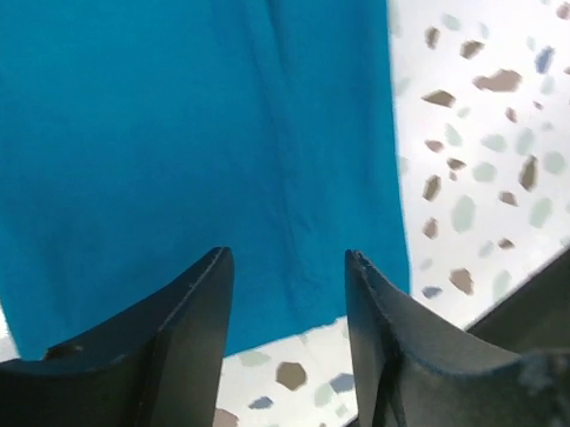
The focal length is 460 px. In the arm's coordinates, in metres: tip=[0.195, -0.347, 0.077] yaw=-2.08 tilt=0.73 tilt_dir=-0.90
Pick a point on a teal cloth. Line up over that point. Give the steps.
Teal cloth: pixel (159, 87)
Going straight down, the gripper lands at: (244, 210)
Error right in the image ≈ -0.035 m
Error up in the image ≈ 0.055 m
Image right, in the arm's axes = (cos(yaw), sin(yaw)) = (cos(-2.08), sin(-2.08)) = (-0.487, -0.873)
Image up, in the arm's axes = (-sin(yaw), cos(yaw)) = (0.873, -0.487)
Move = error right × image right + error up × image up = -0.035 × (-0.487, -0.873) + 0.055 × (0.873, -0.487) = (0.065, 0.004) m
Target = tip + move = (0.195, -0.347) + (0.065, 0.004) = (0.260, -0.343) m
Distance to move = √(0.065² + 0.004²) = 0.065 m
Lined up before moving (within 0.02 m)? 0.065 ≥ 0.02, so no
